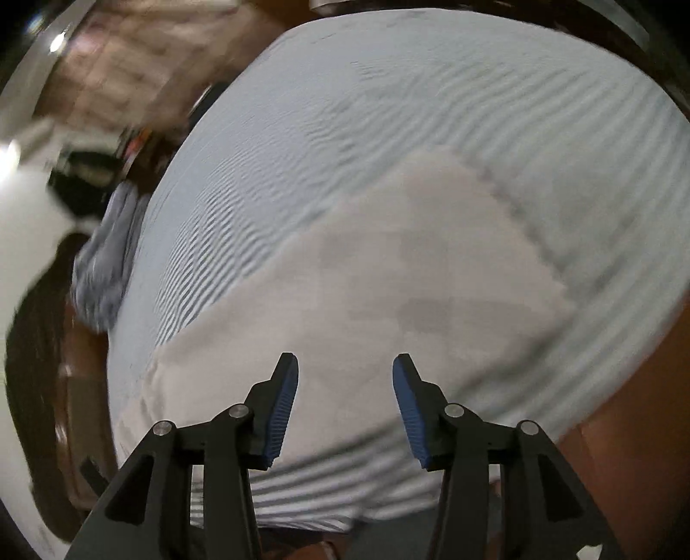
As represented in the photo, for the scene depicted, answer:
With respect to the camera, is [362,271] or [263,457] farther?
[362,271]

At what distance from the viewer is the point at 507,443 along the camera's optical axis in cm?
5.5

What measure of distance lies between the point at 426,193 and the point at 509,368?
13.7 cm

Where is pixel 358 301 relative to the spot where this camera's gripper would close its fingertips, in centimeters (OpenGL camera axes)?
(1.0, 3.0, -6.9)

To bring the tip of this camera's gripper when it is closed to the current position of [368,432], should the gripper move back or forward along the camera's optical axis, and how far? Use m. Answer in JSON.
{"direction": "forward", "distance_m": 0.040}

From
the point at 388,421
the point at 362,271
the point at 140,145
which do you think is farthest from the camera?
the point at 140,145

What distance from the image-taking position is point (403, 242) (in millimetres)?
188

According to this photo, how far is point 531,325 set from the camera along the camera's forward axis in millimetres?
128

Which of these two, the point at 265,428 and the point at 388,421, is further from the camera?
the point at 388,421

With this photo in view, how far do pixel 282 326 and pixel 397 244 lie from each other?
12.4cm

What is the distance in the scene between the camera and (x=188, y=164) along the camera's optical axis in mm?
726

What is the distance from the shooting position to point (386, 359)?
17.5 centimetres

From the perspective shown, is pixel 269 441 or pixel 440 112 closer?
pixel 269 441

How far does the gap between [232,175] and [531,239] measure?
0.45 m

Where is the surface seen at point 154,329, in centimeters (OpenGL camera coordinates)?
(-41.5, -7.9, -47.5)

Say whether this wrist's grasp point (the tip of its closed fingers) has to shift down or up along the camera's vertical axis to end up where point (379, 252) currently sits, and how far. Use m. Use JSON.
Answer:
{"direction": "up", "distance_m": 0.067}

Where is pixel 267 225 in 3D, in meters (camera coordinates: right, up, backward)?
(-0.087, 0.078, -0.289)

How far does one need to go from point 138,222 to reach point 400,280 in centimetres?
162.1

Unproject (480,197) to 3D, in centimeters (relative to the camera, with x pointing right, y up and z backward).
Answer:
(9.7, 6.8, -16.0)

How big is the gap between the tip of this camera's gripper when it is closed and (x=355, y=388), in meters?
0.06

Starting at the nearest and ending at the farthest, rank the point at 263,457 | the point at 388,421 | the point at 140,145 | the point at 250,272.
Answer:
1. the point at 263,457
2. the point at 388,421
3. the point at 250,272
4. the point at 140,145

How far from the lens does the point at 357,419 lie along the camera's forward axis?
17.6 cm

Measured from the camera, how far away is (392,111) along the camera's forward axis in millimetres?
226

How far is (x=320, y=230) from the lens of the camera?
0.24 m

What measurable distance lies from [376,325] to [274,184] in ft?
0.75

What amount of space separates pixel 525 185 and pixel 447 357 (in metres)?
0.13

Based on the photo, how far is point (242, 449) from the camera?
0.208 feet
